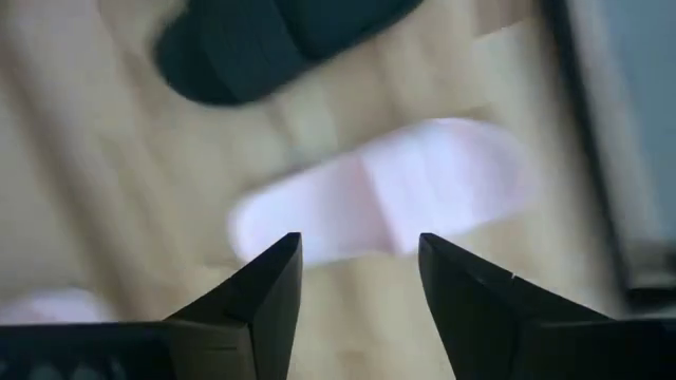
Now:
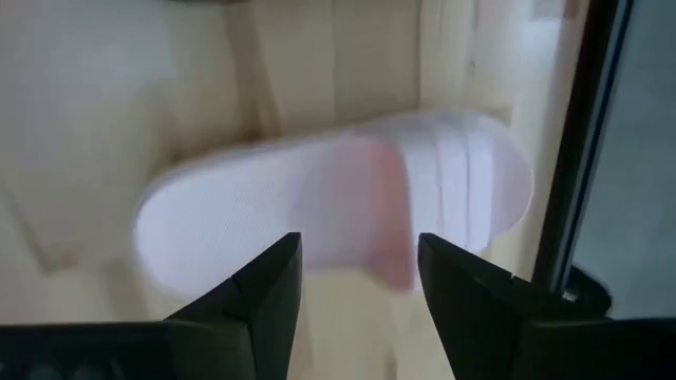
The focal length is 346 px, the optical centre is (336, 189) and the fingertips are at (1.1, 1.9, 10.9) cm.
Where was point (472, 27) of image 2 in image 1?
[426, 57]
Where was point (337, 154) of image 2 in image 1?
[338, 174]
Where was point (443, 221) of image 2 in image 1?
[413, 207]
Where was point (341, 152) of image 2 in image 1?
[339, 172]
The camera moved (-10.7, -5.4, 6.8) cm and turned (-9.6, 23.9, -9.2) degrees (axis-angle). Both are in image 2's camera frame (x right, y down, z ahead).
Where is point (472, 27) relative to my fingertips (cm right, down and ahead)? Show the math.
In image 1: (426, 57)
Lens distortion: small
Without the rotation = (426, 57) rotated by (9.6, -23.9, 9.2) degrees = (307, -4)
Shift in x = 307 - 472 = -165 px
Pixels from centre = 307 - 336 = -29 px
Depth = (focal length * move right - pixels from centre * move ahead) / shift = (346 * (-10.7) - (-29) * 6.8) / (-165) = (-3702.2 - (-197.2)) / (-165) = -3505 / (-165) = 21.2 cm
Right of the camera = (x - centre x) * depth / focal length = (472 - 336) * 21.2 / 346 = 8.3 cm
Down from the camera = (y - centre y) * depth / focal length = (27 - 189) * 21.2 / 346 = -9.9 cm
Offset = (right, down, depth) - fingertips = (8.3, -9.9, 21.2) - (1.1, 1.9, 10.9) = (7.2, -11.8, 10.3) cm
Would the fingertips close on that exact spot? no
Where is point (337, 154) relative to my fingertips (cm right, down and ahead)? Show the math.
In image 1: (338, 174)
Lens distortion: small
Without the rotation = (338, 174) rotated by (9.6, -23.9, 9.2) degrees = (192, 98)
Shift in x = 192 - 337 = -145 px
Pixels from centre = 192 - 336 = -144 px
Depth = (focal length * move right - pixels from centre * move ahead) / shift = (346 * (-10.7) - (-144) * 6.8) / (-145) = (-3702.2 - (-979.2)) / (-145) = -2723 / (-145) = 18.8 cm
Right of the camera = (x - centre x) * depth / focal length = (337 - 336) * 18.8 / 346 = 0.1 cm
Down from the camera = (y - centre y) * depth / focal length = (154 - 189) * 18.8 / 346 = -1.9 cm
Offset = (right, down, depth) - fingertips = (0.1, -1.9, 18.8) - (1.1, 1.9, 10.9) = (-1.0, -3.8, 7.9) cm
Would the fingertips close on that exact spot? no
